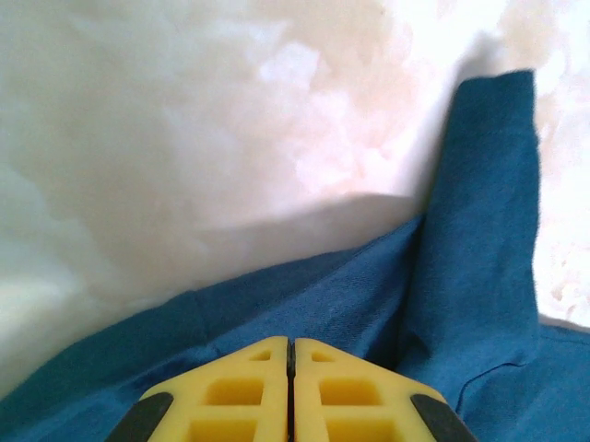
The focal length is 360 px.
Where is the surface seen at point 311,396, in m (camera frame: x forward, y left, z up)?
(0.063, -0.004, -0.030)

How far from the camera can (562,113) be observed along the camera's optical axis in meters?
0.178

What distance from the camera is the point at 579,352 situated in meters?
0.219

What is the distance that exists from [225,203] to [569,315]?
0.225 m

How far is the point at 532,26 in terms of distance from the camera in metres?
0.157

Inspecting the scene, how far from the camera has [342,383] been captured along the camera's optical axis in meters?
0.071

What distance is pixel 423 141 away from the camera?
0.144m

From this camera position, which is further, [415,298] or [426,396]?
[415,298]

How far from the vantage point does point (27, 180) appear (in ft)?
0.302

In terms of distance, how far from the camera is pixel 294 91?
118 mm

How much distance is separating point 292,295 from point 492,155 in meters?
0.095

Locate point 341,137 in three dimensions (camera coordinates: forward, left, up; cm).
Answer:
(12.8, -1.9, 3.1)

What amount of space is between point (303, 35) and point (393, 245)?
7.9cm

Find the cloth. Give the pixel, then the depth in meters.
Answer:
[479, 231], 0.140 meters

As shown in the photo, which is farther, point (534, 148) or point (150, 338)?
point (534, 148)

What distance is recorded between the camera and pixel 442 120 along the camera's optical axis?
146 mm

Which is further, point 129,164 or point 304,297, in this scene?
point 304,297

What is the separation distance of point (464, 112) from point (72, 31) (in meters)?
0.136
